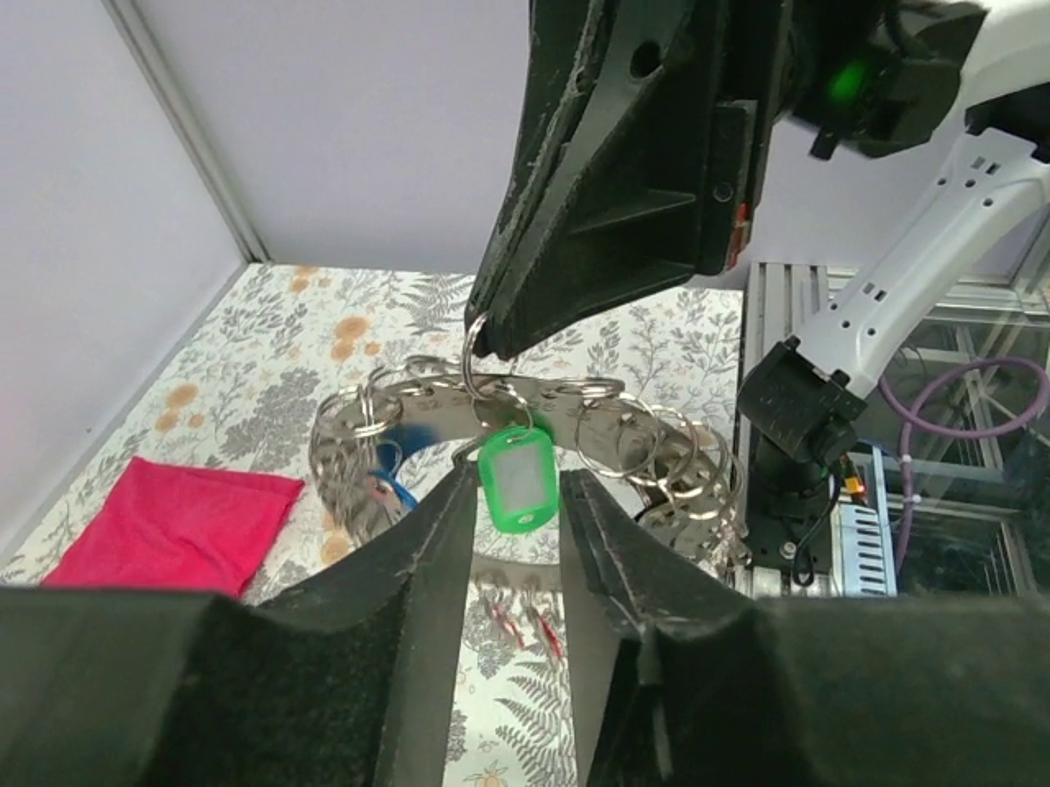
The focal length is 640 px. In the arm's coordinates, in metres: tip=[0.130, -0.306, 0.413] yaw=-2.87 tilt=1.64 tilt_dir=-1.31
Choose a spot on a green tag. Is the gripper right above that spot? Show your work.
Green tag: at (515, 458)
Spot straight below the gripper: (520, 520)
Offset right in the image ~ 0.000 m
Offset up in the image ~ 0.010 m
Image right, in the arm's axes = (cos(yaw), sin(yaw)) = (cos(-2.87), sin(-2.87)) = (-0.963, -0.268)
Image up, in the arm's axes = (-sin(yaw), cos(yaw)) = (0.268, -0.963)
Move = offset right * image right + offset up * image up = 0.000 * (-0.963, -0.268) + 0.010 * (0.268, -0.963) = (0.003, -0.010) m
New position = tip + move = (0.130, -0.306) + (0.003, -0.010) = (0.133, -0.316) m
Distance to move = sqrt(0.003**2 + (-0.010)**2) = 0.010 m
Lined up (within 0.02 m)? 0.010 < 0.02, so yes
